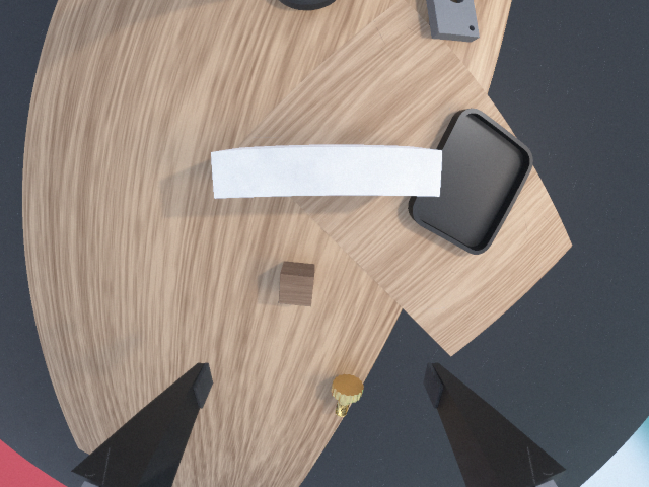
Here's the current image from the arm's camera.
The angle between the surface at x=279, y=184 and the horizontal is 0 deg.
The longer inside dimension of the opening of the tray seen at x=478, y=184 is 0.147 m.
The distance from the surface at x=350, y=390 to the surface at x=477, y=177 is 0.344 m.
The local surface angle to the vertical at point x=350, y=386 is 0 deg.
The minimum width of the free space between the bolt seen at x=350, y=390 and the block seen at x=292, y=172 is 0.293 m.
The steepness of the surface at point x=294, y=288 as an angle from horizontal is 0 deg.
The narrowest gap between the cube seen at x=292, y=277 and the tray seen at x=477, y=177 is 0.134 m.
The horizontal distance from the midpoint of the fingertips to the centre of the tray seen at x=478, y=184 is 0.195 m.
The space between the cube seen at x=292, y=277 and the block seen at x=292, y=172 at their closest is 0.102 m.
